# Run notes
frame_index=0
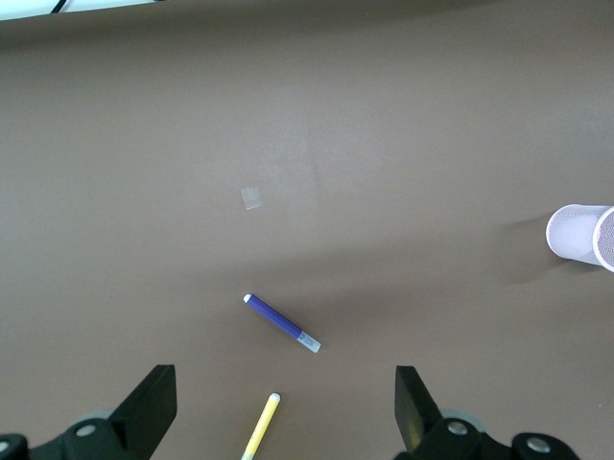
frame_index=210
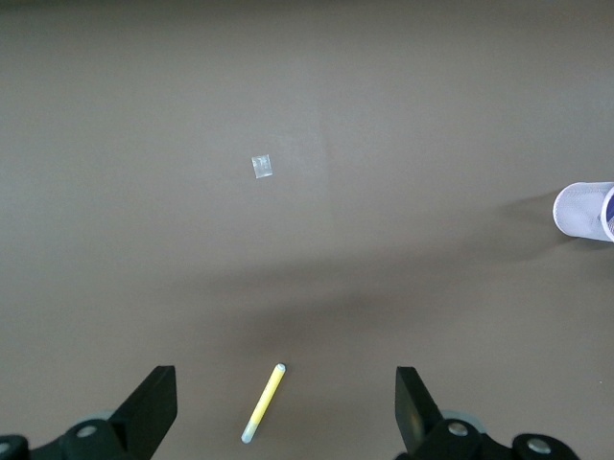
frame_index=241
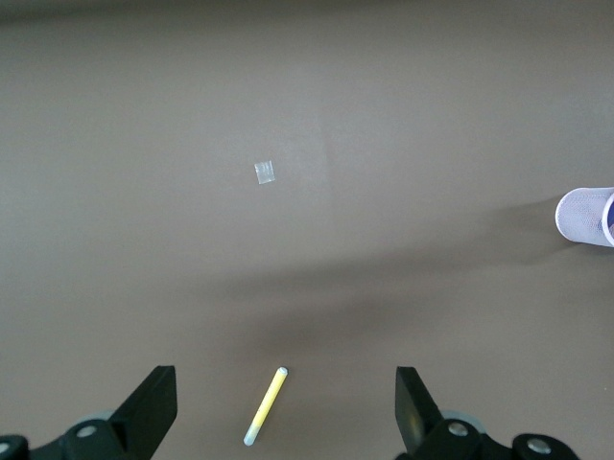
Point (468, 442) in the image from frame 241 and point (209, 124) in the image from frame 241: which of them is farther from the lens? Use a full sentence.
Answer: As for point (468, 442) in the image from frame 241 and point (209, 124) in the image from frame 241, the farther away is point (209, 124) in the image from frame 241.
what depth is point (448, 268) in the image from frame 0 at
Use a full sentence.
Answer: The distance from the camera to point (448, 268) in the image from frame 0 comes out to 21.5 inches.
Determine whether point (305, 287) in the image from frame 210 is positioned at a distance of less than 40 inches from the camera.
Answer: Yes.
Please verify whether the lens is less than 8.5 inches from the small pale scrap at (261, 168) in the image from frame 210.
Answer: No.
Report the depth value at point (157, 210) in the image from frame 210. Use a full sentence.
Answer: The depth of point (157, 210) in the image from frame 210 is 20.9 inches.
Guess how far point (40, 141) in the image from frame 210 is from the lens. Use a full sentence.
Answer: Point (40, 141) in the image from frame 210 is at a depth of 20.3 inches.
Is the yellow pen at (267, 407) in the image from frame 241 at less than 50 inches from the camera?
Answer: Yes.
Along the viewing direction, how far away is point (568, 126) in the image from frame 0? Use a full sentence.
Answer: Point (568, 126) in the image from frame 0 lies at roughly 20.9 inches from the camera.
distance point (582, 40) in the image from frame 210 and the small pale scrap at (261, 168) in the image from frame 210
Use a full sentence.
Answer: The Euclidean distance from point (582, 40) in the image from frame 210 to the small pale scrap at (261, 168) in the image from frame 210 measures 19.3 inches.
